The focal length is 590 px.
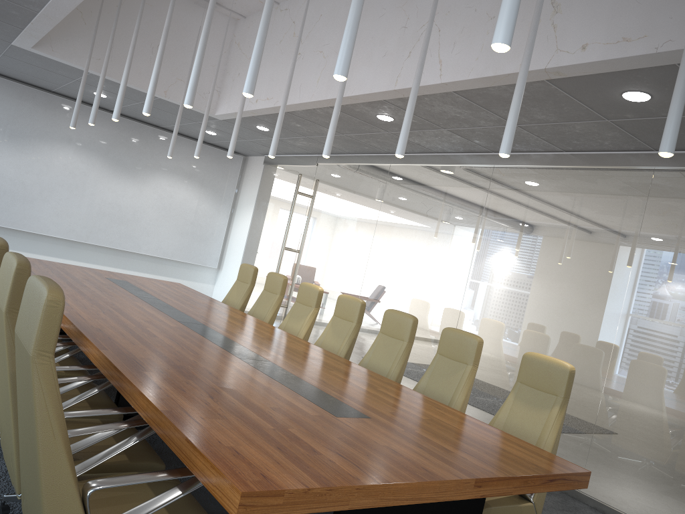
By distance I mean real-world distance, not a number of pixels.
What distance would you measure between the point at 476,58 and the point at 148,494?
4088 millimetres

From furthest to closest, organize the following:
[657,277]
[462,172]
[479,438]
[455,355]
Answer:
[462,172]
[657,277]
[455,355]
[479,438]

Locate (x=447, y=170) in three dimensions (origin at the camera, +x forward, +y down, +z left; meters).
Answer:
(8.06, -1.18, -1.42)

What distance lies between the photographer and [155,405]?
109 inches

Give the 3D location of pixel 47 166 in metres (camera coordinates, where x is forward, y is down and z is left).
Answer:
(10.60, -1.62, 5.26)

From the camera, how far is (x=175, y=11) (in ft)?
28.3

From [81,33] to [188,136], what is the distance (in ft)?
13.7

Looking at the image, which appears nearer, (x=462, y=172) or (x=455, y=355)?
(x=455, y=355)

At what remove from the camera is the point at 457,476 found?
2.77 metres

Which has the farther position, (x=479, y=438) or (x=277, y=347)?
(x=277, y=347)

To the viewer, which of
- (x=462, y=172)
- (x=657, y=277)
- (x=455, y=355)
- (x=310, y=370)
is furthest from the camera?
(x=462, y=172)

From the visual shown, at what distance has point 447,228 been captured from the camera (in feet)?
25.8

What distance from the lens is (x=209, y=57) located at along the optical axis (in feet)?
29.5

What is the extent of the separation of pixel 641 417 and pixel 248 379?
387 cm

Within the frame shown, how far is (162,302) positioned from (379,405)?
3.24m

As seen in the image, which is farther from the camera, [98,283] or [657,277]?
[98,283]

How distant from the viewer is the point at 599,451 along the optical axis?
18.8 ft

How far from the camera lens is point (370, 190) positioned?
9.29m

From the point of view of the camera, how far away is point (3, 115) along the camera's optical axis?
33.1 feet

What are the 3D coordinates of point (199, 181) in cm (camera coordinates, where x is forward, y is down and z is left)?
(1229, -157, 297)

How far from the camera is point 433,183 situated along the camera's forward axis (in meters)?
8.23

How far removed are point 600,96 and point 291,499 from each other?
4035 mm

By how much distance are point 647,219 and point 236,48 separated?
6.25 meters
